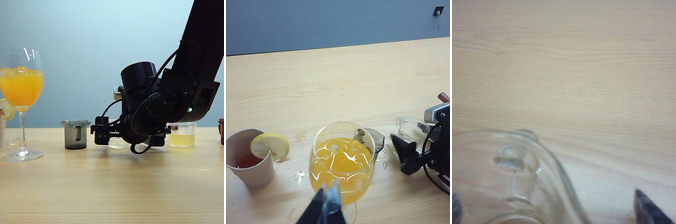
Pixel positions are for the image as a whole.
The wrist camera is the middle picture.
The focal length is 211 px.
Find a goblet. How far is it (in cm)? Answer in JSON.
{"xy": [342, 161], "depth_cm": 24.1}
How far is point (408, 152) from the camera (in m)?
0.391
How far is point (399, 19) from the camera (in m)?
1.966
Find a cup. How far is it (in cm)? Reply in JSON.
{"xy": [408, 127], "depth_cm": 50.6}
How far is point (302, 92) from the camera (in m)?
0.558
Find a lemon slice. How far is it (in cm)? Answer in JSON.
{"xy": [270, 146], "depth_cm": 33.1}
